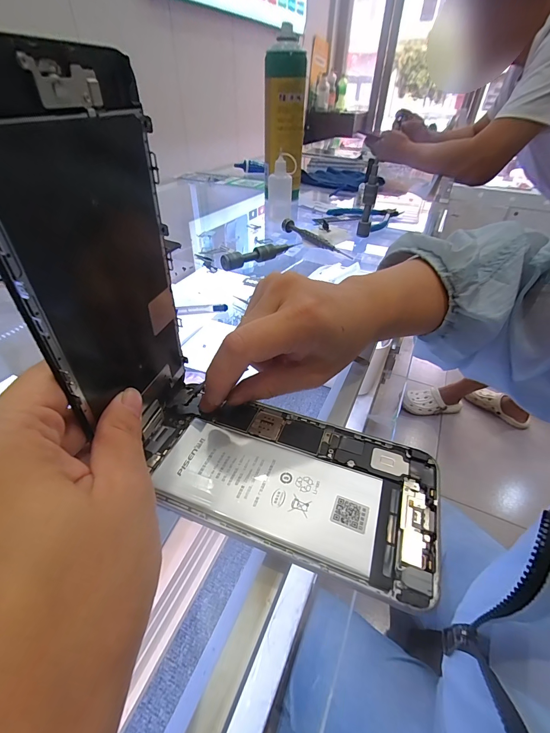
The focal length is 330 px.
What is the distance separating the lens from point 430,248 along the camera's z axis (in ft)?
0.87

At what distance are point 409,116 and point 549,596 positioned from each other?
1272mm

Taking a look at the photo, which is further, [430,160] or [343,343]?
[430,160]

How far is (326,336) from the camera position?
0.17 meters

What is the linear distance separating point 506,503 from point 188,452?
140.1cm

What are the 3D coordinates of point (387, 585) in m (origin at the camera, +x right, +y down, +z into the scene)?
(0.045, 0.088, 0.131)

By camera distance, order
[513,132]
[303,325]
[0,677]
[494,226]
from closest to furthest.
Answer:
[0,677], [303,325], [494,226], [513,132]

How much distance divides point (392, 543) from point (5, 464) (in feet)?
0.48

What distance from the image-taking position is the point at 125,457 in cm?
11.8

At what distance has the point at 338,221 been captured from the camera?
0.50 meters

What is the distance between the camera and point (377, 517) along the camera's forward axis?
15.1 centimetres

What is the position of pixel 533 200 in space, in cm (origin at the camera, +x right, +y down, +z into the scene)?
(168.0, -107.7, 211.4)

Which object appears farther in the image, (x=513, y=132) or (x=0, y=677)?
(x=513, y=132)

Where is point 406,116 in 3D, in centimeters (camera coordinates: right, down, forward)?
(41.1, -78.1, 101.6)

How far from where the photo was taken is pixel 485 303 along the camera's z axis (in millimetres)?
247

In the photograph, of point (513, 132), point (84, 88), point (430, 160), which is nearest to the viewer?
point (84, 88)

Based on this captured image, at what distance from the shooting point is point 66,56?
90mm

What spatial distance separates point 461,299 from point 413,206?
1.01m

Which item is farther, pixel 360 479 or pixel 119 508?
pixel 360 479

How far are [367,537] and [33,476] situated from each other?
129mm

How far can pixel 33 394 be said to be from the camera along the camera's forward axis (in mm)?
104

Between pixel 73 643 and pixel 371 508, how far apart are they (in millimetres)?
121

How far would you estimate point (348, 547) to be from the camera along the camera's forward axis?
14.1 cm
